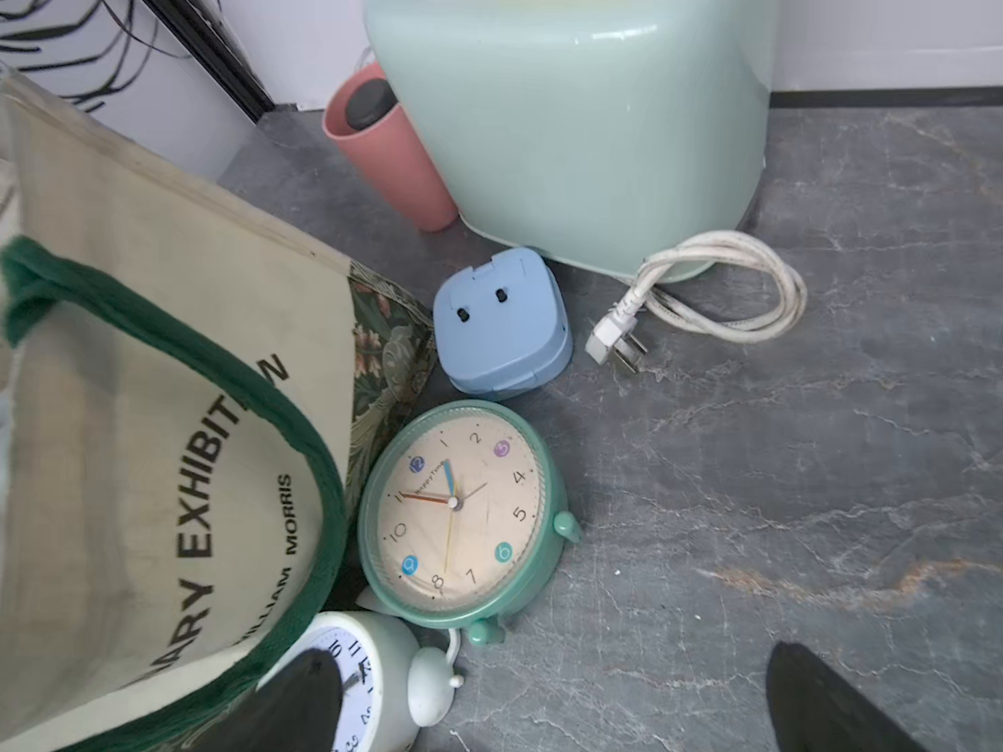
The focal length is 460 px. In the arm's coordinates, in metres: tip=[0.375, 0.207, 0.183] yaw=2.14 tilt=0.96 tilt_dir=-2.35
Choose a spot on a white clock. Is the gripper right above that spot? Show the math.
White clock: pixel (399, 680)
Where the gripper would land: (651, 660)
Offset right in the picture: about -0.131 m
Offset up in the picture: about -0.010 m
Picture right, in the arm's axes = (cos(yaw), sin(yaw)) = (cos(2.14), sin(2.14)) = (-0.539, 0.842)
Picture up, in the arm's axes = (-sin(yaw), cos(yaw)) = (-0.842, -0.539)
Move = offset right * picture right + offset up * picture up = -0.131 * (-0.539, 0.842) + (-0.010) * (-0.842, -0.539) = (0.079, -0.105) m
Target = tip + move = (0.375, 0.207) + (0.079, -0.105) = (0.454, 0.102) m
Length of the move = sqrt(0.079^2 + (-0.105)^2) = 0.131 m
Lined up (within 0.02 m)? 0.131 >= 0.02, so no
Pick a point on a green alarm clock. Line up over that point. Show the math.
Green alarm clock: pixel (463, 526)
Where the gripper would land: (651, 660)
Offset right in the picture: about -0.094 m
Offset up in the picture: about 0.061 m
Picture right, in the arm's axes = (cos(yaw), sin(yaw)) = (cos(2.14), sin(2.14)) = (-0.539, 0.842)
Picture up, in the arm's axes = (-sin(yaw), cos(yaw)) = (-0.842, -0.539)
Move = offset right * picture right + offset up * picture up = -0.094 * (-0.539, 0.842) + 0.061 * (-0.842, -0.539) = (-0.001, -0.112) m
Target = tip + move = (0.375, 0.207) + (-0.001, -0.112) = (0.374, 0.095) m
Length of the move = sqrt((-0.001)^2 + (-0.112)^2) = 0.112 m
Lined up before the move (within 0.02 m)? 0.112 >= 0.02, so no
